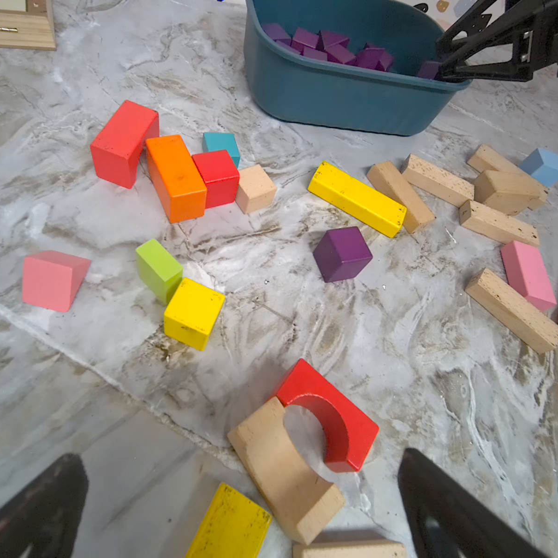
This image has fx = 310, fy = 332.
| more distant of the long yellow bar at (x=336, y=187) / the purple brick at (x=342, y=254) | long yellow bar |
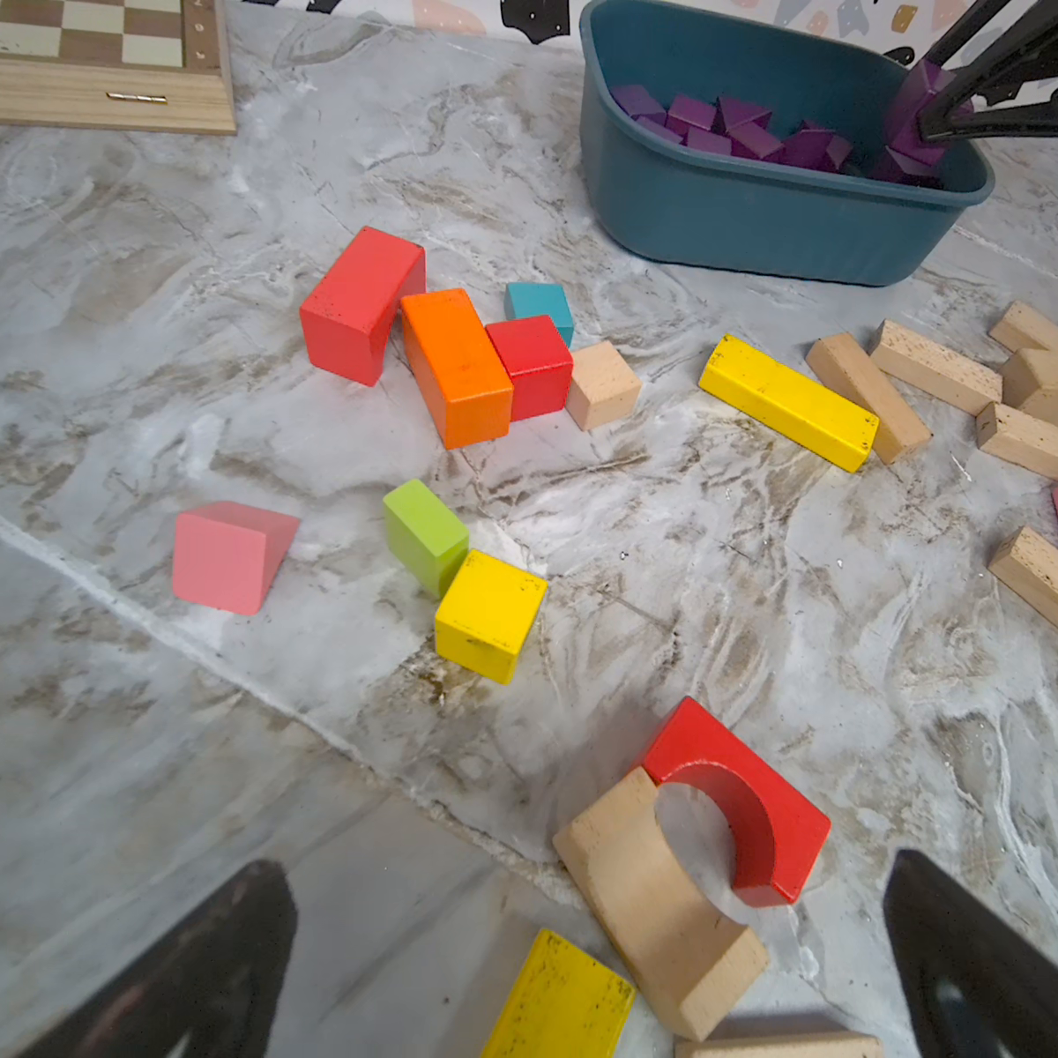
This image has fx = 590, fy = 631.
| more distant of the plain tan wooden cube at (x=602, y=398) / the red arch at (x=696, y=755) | plain tan wooden cube |
